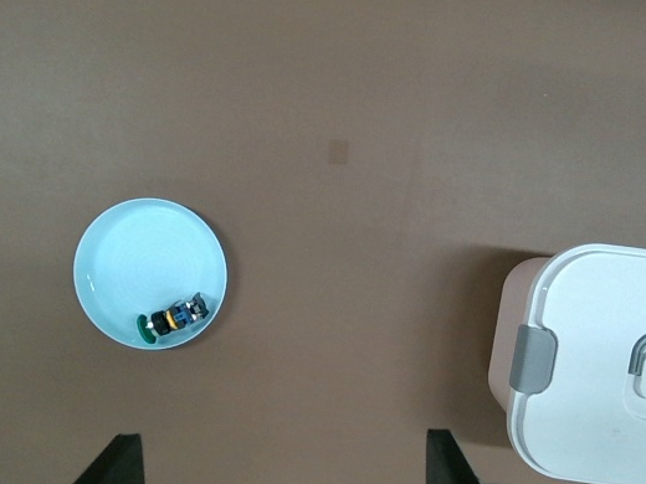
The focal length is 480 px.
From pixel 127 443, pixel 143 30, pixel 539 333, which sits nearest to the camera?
pixel 127 443

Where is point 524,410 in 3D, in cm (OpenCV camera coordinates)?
(19.6, 16.3, 46.1)

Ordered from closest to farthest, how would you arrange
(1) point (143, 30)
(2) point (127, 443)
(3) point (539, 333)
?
(2) point (127, 443) → (3) point (539, 333) → (1) point (143, 30)

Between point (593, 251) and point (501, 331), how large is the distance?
0.15 metres

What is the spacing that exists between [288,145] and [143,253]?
0.733ft

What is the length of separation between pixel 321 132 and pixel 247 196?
0.391ft

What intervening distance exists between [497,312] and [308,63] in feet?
1.27

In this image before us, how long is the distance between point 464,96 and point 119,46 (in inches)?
16.52

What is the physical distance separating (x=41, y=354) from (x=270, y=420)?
11.87 inches

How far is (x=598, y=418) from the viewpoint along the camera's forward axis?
0.46 metres

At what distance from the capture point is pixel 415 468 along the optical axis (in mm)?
617

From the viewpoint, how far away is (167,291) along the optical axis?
59.6cm

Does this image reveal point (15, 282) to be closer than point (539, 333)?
No

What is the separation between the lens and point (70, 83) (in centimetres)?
58.1

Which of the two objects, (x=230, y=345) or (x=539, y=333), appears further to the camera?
(x=230, y=345)

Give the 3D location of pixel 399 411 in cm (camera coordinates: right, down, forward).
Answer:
(9.8, 21.8, 61.2)

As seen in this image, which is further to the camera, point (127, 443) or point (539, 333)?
point (539, 333)

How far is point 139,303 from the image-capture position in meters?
0.60

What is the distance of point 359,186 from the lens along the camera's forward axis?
23.47 inches

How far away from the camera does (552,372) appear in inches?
18.05

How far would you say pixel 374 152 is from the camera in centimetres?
59.4

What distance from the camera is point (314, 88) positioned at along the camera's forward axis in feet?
1.93

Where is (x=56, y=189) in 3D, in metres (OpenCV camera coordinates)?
(-0.327, -0.065, 0.587)
